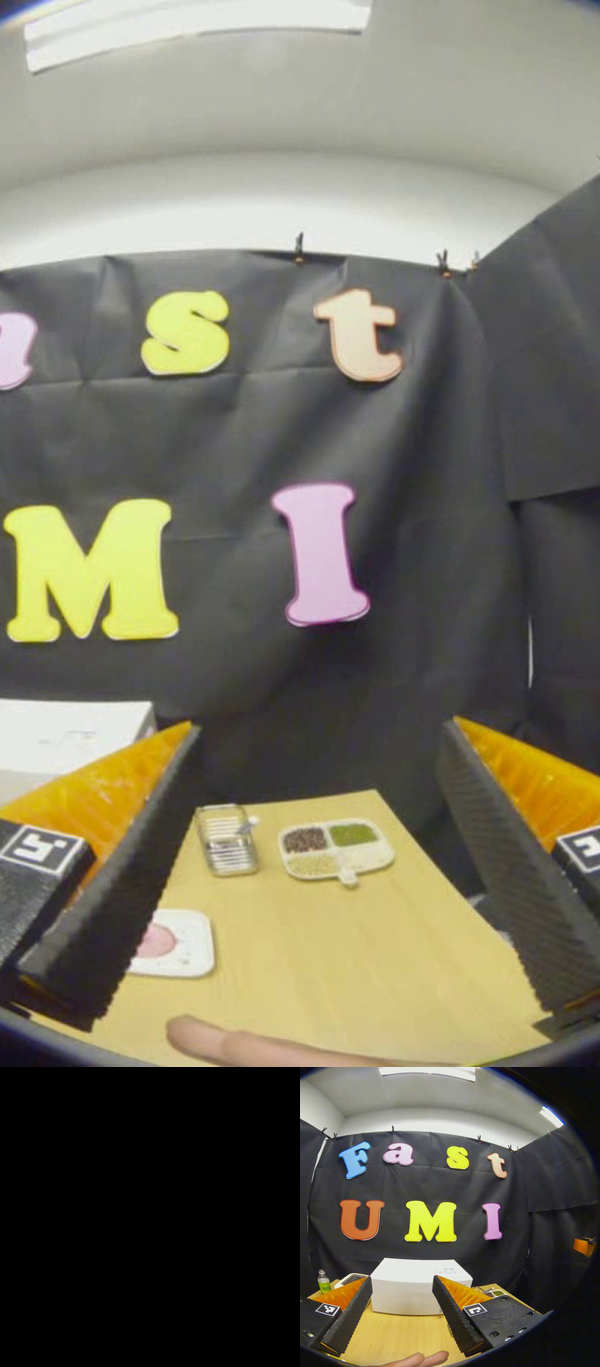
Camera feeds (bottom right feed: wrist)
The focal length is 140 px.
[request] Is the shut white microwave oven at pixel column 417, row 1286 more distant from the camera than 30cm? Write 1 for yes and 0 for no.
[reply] 1
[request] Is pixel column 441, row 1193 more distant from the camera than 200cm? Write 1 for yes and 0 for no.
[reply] 0
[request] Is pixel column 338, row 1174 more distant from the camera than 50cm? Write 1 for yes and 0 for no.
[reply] 1
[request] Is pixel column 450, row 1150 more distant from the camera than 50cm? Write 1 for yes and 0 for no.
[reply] 1
